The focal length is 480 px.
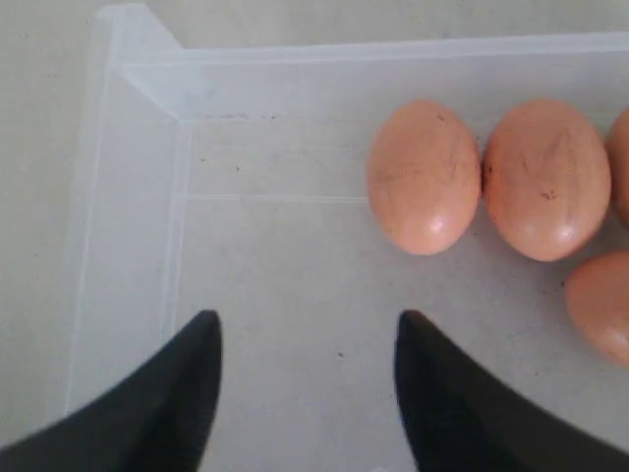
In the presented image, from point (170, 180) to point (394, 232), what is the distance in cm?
12.4

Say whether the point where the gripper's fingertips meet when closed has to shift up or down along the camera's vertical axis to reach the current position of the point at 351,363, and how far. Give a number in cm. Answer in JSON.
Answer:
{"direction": "down", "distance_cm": 3.2}

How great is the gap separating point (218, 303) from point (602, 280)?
15.9 centimetres

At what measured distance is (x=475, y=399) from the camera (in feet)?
0.261

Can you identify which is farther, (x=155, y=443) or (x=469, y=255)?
(x=469, y=255)

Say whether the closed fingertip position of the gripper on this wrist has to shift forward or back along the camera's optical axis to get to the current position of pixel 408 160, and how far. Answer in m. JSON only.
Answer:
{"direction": "forward", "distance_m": 0.052}

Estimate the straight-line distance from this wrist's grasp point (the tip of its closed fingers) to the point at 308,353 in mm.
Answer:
102

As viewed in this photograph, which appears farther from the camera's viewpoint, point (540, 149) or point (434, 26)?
point (434, 26)

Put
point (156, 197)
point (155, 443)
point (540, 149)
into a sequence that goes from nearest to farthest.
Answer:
1. point (155, 443)
2. point (540, 149)
3. point (156, 197)

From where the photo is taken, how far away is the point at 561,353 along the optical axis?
0.195 m

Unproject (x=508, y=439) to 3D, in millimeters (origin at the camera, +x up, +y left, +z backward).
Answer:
(-31, -27, -68)

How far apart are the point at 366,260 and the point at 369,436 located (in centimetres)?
7.4

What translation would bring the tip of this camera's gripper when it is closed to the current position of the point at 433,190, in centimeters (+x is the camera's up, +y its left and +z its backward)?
(4.1, -4.3, -4.9)

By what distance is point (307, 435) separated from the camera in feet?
0.697

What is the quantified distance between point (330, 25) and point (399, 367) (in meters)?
0.180

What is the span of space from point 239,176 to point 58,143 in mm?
107

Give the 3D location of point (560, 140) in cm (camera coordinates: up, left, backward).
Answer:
(2.6, -8.3, -16.5)

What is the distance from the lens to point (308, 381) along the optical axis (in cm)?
21.6

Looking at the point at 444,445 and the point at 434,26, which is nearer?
the point at 444,445

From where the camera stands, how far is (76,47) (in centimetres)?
27.2

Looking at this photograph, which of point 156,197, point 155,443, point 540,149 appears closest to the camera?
point 155,443

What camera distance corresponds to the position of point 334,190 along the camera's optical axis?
0.227 metres

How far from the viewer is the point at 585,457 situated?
63 millimetres

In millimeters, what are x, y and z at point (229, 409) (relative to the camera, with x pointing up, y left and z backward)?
(-88, 38, -222)

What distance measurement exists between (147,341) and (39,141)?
0.423ft

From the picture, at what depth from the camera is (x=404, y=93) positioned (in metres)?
0.223

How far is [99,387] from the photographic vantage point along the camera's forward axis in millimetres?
233
